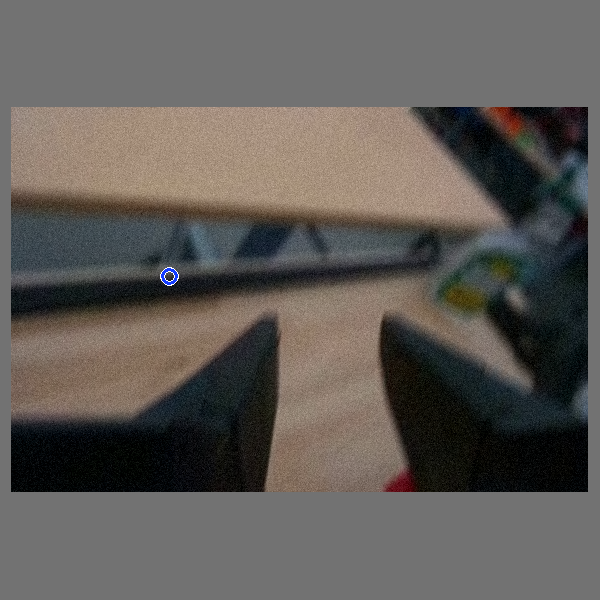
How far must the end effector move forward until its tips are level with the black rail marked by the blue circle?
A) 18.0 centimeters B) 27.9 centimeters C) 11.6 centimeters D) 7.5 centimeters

B) 27.9 centimeters

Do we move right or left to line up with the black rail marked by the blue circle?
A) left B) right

A) left

